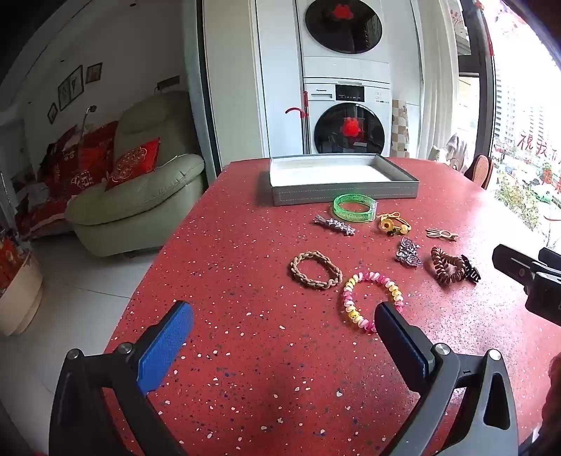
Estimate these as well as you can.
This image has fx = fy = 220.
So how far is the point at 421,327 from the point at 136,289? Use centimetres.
33.2
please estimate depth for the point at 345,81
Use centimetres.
107.2
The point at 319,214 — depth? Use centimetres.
34.3
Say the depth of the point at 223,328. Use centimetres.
19.0
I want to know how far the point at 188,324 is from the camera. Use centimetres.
10.0
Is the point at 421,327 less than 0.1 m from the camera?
no
